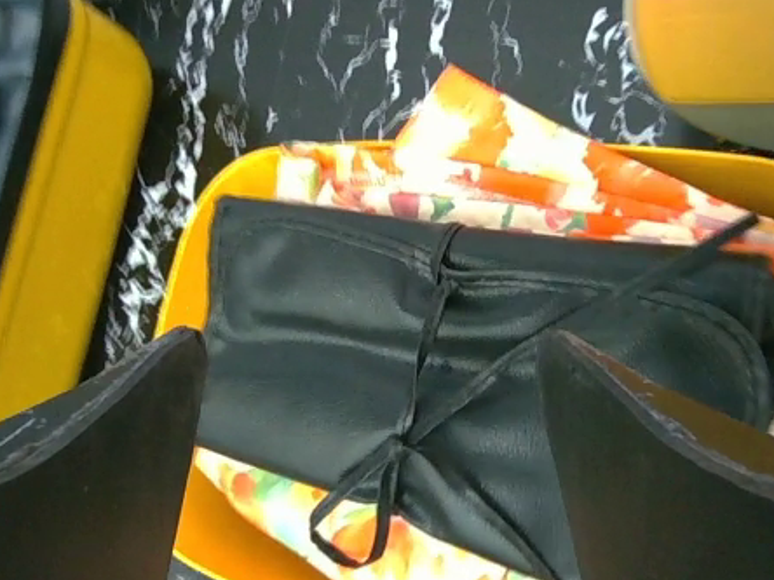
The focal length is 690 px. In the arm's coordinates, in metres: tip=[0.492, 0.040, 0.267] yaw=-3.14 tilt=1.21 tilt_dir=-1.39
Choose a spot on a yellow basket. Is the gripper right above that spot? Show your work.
Yellow basket: at (218, 542)
Going straight down, the gripper lands at: (505, 394)
Offset right in the image ≈ -0.158 m
Offset up in the image ≈ -0.060 m
Image right, in the arm's axes = (cos(yaw), sin(yaw)) = (cos(-3.14), sin(-3.14)) = (-1.000, -0.002)
Image up, in the arm's axes = (-sin(yaw), cos(yaw)) = (0.002, -1.000)
Move = offset right × image right + offset up × image up = -0.158 × (-1.000, -0.002) + (-0.060) × (0.002, -1.000) = (0.158, 0.060) m
New position = tip + move = (0.492, 0.040) + (0.158, 0.060) = (0.650, 0.100) m
Length of the move = √(0.158² + 0.060²) = 0.169 m
Lined up (within 0.02 m)? 0.169 ≥ 0.02, so no
